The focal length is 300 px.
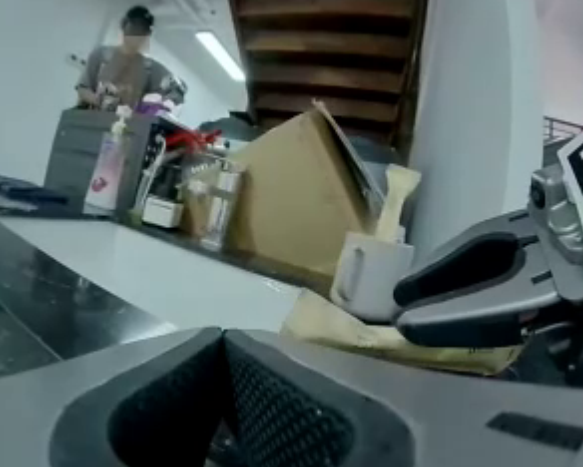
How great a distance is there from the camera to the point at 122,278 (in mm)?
547

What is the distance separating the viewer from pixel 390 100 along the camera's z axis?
7.546 ft

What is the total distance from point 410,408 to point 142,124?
0.94 meters

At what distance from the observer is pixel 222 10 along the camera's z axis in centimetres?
241.0

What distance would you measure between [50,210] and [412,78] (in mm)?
2253

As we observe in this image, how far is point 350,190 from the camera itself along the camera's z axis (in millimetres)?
569

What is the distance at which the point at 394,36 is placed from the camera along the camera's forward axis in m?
1.81

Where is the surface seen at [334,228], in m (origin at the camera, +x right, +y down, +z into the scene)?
(0.080, -0.009, 0.575)

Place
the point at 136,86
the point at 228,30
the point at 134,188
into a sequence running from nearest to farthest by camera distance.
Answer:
1. the point at 134,188
2. the point at 136,86
3. the point at 228,30

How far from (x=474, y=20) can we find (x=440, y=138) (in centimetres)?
63.7

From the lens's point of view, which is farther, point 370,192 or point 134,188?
point 134,188

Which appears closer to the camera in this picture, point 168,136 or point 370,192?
point 370,192

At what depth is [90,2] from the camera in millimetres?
1703

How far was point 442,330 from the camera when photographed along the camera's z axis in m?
0.18

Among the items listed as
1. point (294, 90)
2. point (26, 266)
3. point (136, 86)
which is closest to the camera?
point (26, 266)

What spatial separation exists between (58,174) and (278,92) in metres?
2.02

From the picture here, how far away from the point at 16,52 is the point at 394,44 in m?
2.69

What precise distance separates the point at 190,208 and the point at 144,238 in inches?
5.33

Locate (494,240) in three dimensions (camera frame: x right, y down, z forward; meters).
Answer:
(0.143, 0.009, 0.205)

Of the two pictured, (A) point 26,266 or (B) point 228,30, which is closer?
(A) point 26,266

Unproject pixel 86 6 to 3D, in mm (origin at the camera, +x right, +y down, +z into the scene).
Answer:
(-1641, -1884, 1680)

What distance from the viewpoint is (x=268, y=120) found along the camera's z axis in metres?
2.67

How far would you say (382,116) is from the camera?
7.709 feet
